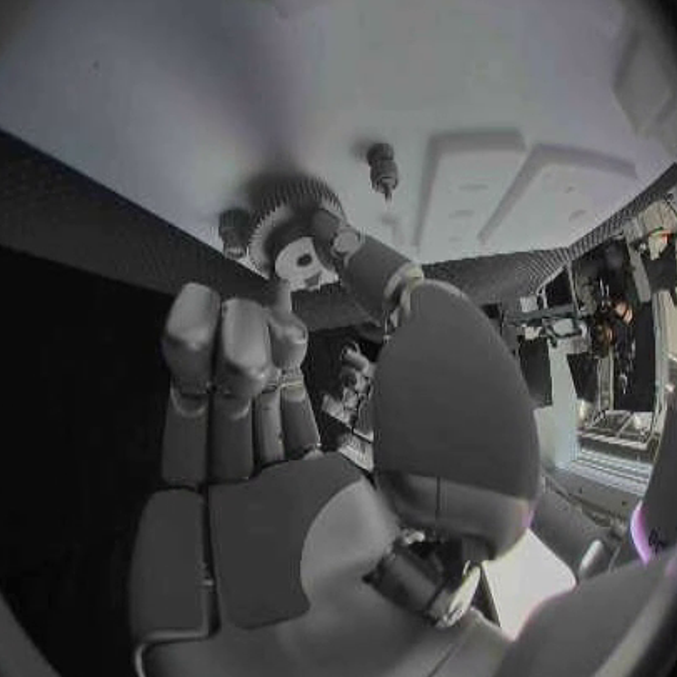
Q: Which one is closer to the lens, the point at (x=494, y=270) or the gear at (x=282, y=207), in this image?
A: The gear at (x=282, y=207).
Q: camera to the point at (x=242, y=99) distance pls
A rough figure will do.
A: About 60 millimetres.
Q: Please compute the straight-line distance between the gear at (x=282, y=207) and the point at (x=466, y=159). A rough figure will do.
A: About 97 millimetres.
Q: If I'm looking through this camera, how far away is the point at (x=209, y=182)? A rough figure will do.
A: About 96 millimetres.
Q: Is the distance from the camera to the point at (x=517, y=250) smaller than the distance from the camera to the point at (x=466, y=159)?
A: Nope.
Q: Please give distance of the point at (x=250, y=179) from the point at (x=209, y=182). A rough figure will do.
A: About 23 millimetres.
